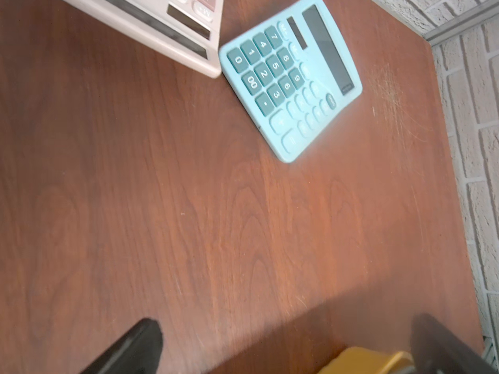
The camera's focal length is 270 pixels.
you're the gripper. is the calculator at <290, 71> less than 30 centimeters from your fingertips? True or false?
true
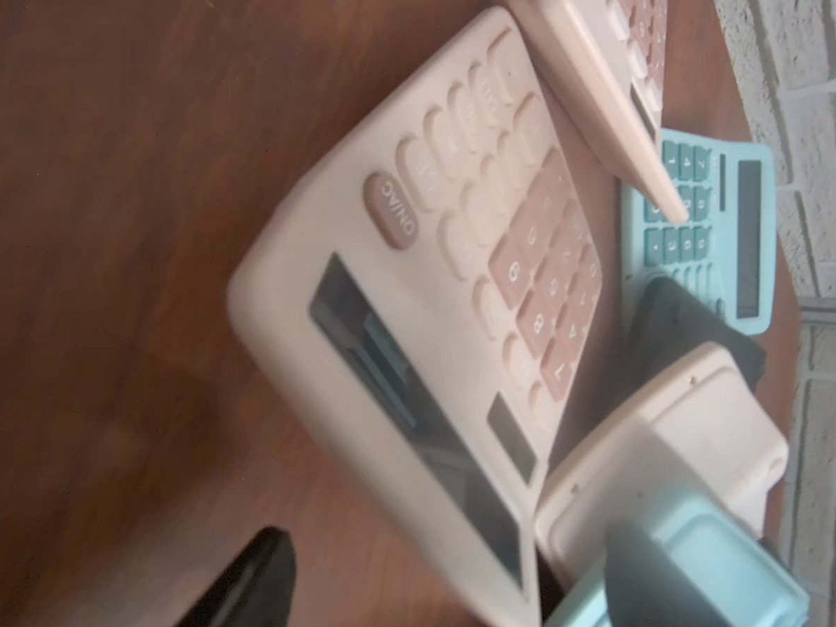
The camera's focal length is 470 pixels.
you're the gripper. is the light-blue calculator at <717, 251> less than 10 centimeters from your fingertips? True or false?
false
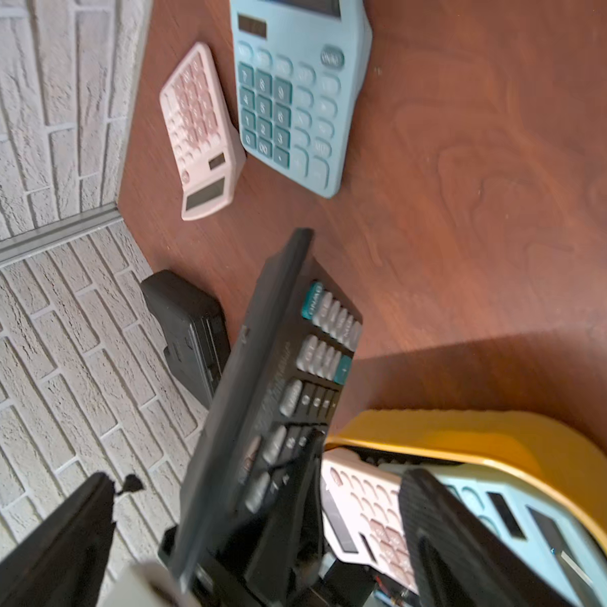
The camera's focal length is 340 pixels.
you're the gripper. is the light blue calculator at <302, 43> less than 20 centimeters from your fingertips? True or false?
false
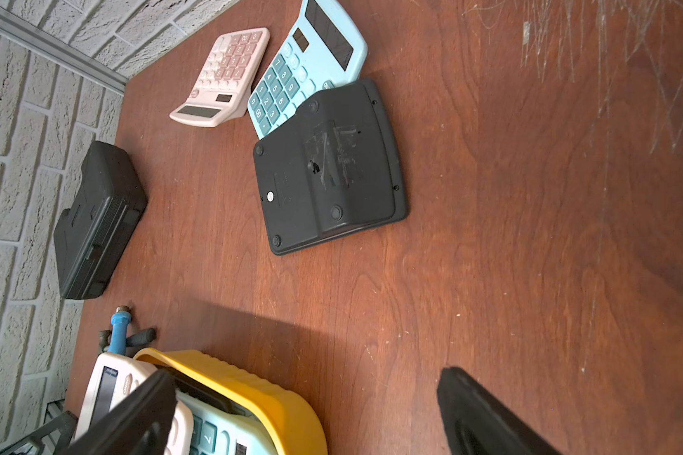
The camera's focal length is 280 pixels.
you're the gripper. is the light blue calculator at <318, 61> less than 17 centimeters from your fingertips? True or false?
false
